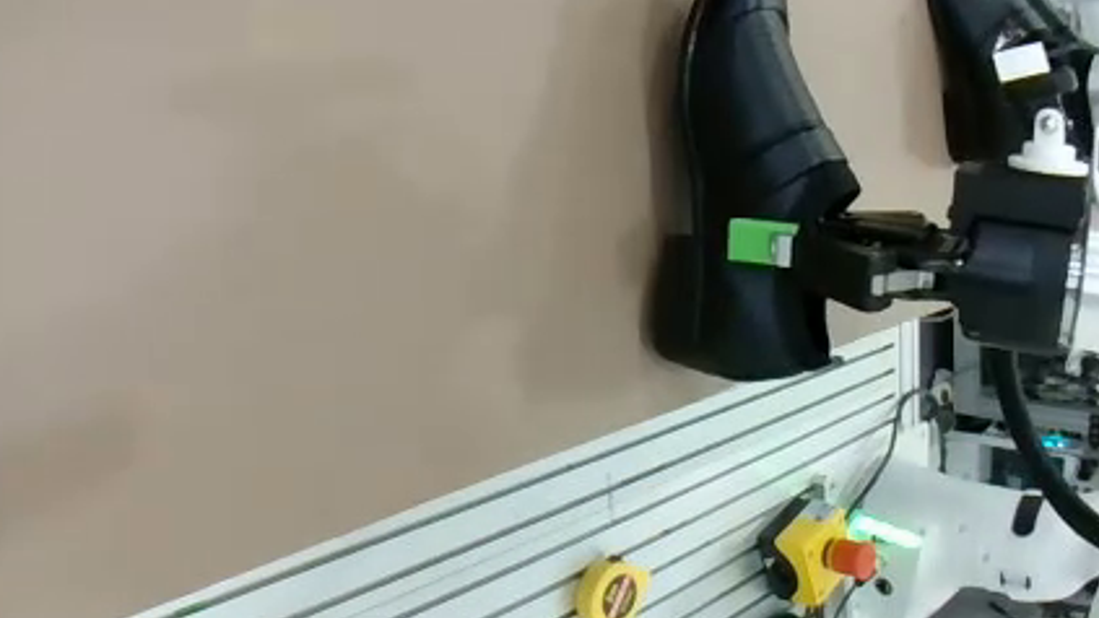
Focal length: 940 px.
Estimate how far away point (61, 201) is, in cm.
31.4
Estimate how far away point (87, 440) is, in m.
0.338
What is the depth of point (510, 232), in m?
0.471
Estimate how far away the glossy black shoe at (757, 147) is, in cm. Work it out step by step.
True span ≈ 8.9 cm
Endpoints: (684, 139), (842, 157)
Span in pixels = √((842 − 684)² + (157 − 139)²) = 159 px
Depth = focal length × true span / span in pixels = 940 × 8.9 / 159 = 52.6 cm
